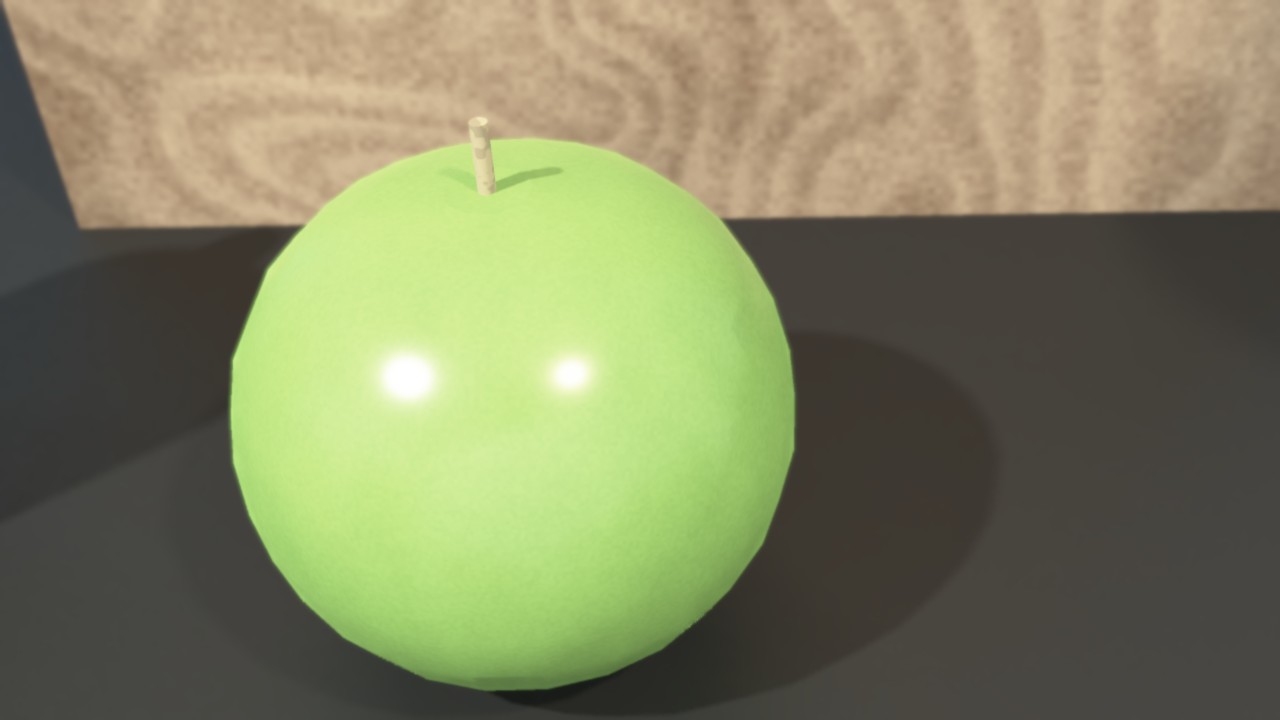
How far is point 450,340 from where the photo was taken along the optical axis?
0.179m

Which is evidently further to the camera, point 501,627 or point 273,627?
point 273,627

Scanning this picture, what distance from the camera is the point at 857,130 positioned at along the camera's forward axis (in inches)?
12.16

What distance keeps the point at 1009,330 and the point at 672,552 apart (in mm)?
124

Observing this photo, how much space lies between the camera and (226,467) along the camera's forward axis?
10.53 inches

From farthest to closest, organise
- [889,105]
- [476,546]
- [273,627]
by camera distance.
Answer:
[889,105] > [273,627] > [476,546]

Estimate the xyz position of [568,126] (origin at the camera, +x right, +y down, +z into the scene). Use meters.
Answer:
(-0.015, -0.050, 0.312)

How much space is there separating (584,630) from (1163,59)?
0.595ft

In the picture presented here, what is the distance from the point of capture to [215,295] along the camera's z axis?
0.311m

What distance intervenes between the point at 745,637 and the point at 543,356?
73 mm

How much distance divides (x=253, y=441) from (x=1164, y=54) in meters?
0.199

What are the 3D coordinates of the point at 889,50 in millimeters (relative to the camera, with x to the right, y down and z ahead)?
(50, -63, 297)

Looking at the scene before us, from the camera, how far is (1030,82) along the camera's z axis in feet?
0.984

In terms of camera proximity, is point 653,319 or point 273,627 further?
point 273,627

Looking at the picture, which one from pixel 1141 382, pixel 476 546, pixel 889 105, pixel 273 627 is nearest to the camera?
pixel 476 546

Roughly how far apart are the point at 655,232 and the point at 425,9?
126mm

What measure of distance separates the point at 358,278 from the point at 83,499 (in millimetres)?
105

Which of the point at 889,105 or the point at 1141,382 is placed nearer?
the point at 1141,382

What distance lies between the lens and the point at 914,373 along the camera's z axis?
0.912 feet

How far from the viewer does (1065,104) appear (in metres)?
0.303

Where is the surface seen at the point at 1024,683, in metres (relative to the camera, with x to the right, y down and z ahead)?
(0.057, 0.048, 0.219)

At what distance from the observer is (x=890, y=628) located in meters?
0.229

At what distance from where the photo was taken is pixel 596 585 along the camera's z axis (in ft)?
0.606
